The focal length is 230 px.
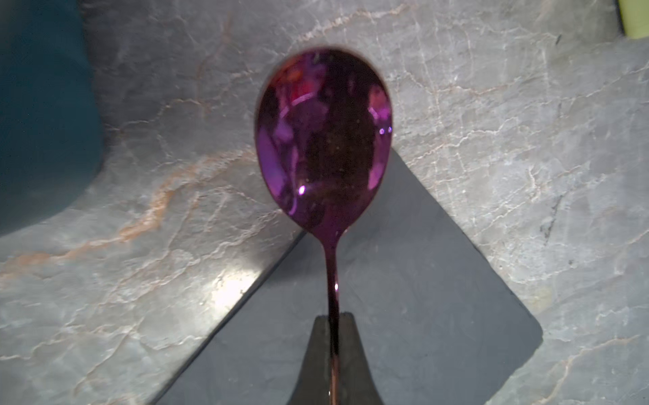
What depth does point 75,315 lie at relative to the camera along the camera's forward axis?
0.115m

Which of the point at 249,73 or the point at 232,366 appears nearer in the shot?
the point at 249,73

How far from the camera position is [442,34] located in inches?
4.87

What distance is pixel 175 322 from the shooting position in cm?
12.5

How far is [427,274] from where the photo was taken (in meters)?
0.147

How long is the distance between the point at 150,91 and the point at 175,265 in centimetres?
8.0

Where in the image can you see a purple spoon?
[323,140]

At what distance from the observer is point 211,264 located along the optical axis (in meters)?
0.123

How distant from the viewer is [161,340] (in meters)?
0.125

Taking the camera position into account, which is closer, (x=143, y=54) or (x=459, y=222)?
(x=143, y=54)

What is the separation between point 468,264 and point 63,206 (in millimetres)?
222

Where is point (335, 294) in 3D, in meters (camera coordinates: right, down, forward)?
(0.003, 0.035, 0.090)

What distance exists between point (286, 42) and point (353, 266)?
117mm

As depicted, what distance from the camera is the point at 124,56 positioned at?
0.100 m

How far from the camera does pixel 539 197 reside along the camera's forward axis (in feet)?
0.509

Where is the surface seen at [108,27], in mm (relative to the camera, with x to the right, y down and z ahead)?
(-94, -68, 97)

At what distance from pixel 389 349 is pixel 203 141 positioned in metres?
0.162

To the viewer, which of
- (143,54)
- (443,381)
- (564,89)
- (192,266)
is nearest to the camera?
(143,54)
